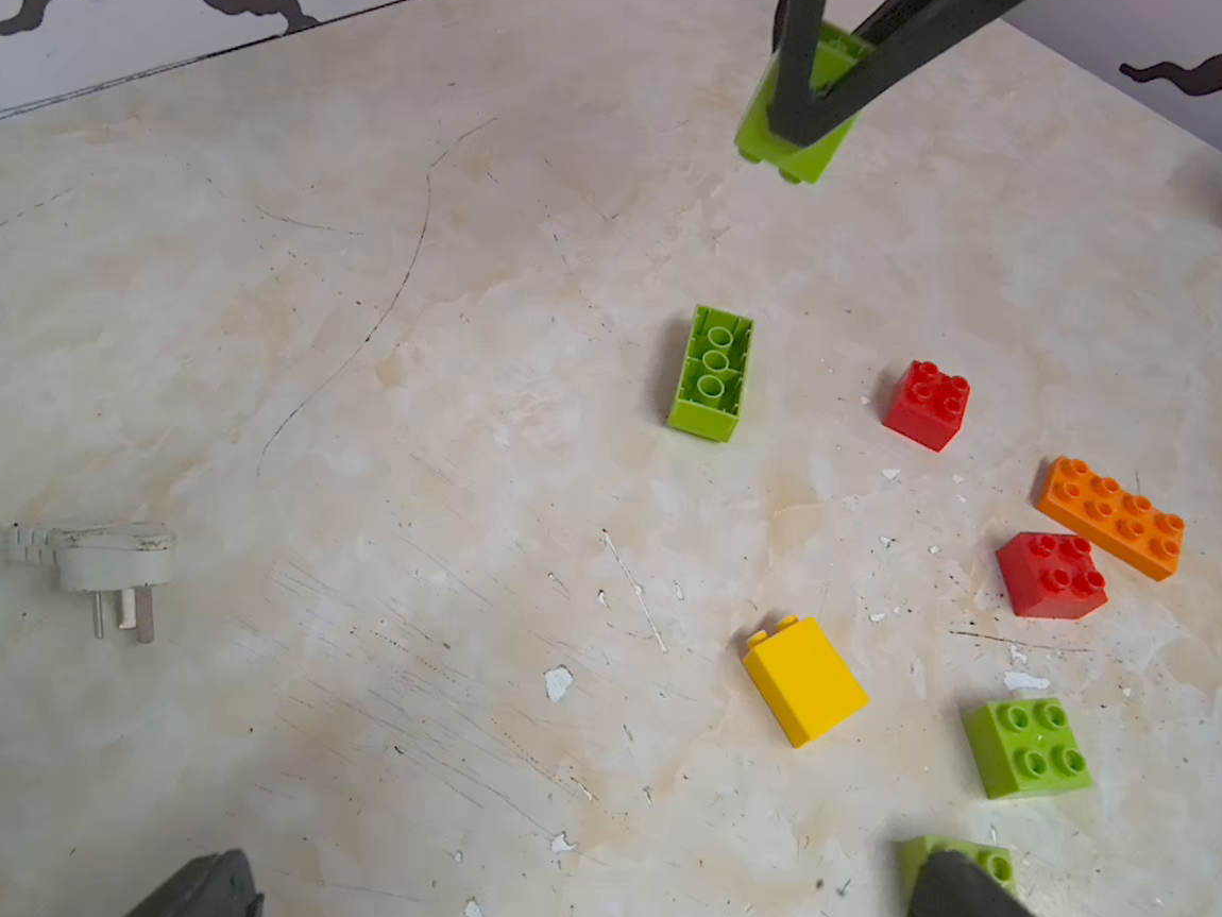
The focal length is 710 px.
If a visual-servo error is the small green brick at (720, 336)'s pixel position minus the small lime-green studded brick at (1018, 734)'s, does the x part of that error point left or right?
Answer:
left
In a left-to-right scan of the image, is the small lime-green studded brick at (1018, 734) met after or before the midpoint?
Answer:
after
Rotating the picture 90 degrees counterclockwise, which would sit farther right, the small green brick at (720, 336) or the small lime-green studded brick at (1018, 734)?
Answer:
the small lime-green studded brick
